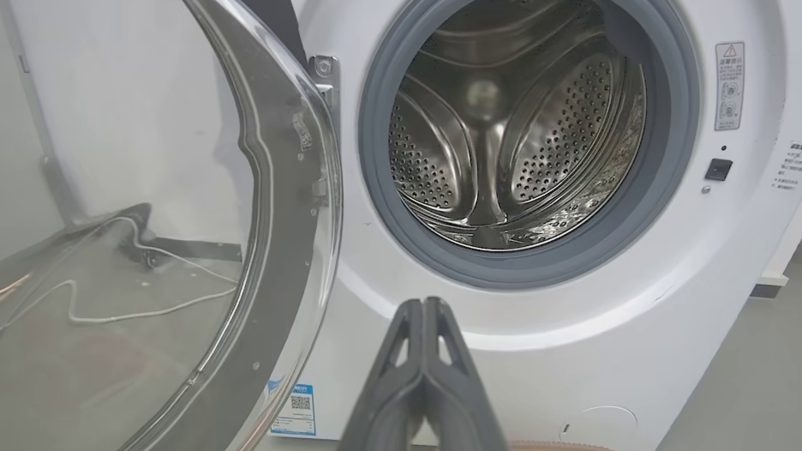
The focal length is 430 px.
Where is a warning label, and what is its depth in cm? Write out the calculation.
Location: (730, 50)
Edge pixels: (729, 129), (730, 43)
Size in pixels = √((730 - 729)² + (129 - 43)²) = 86 px
Real size ≈ 7.9 cm
Distance = focal length · real size / size in pixels = 430 · 7.9 / 86 = 39.5 cm
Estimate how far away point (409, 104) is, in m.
0.752
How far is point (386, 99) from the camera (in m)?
0.405
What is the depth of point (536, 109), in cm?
75.2
